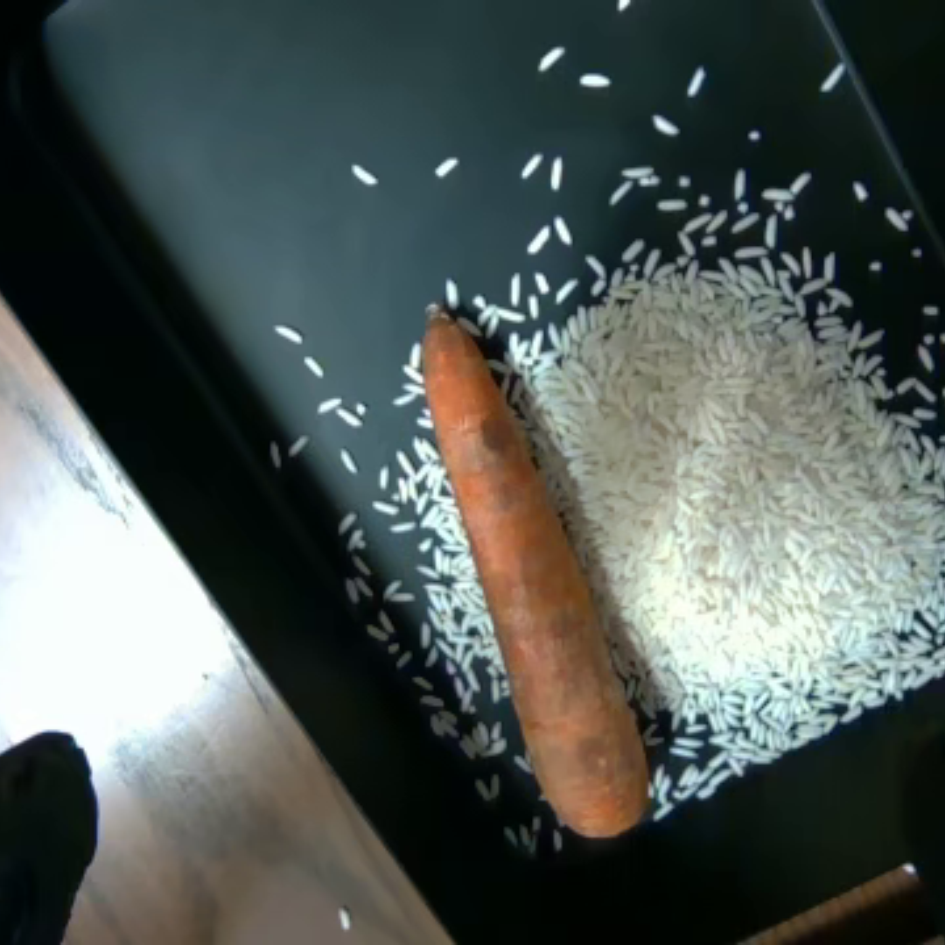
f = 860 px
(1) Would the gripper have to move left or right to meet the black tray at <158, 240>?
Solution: Left, judging by the image.
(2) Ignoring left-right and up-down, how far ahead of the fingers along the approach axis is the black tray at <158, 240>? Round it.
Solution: About 14 cm along the axis.
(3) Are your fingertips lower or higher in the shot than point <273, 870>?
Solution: In the shot, the fingertips appear higher than point <273, 870>.
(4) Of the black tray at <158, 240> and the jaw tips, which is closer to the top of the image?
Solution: The black tray at <158, 240> is nearer the top of the image than the jaw tips.
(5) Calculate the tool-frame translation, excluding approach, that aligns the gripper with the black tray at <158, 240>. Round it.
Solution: You'd move 8 cm left and 3 cm up.
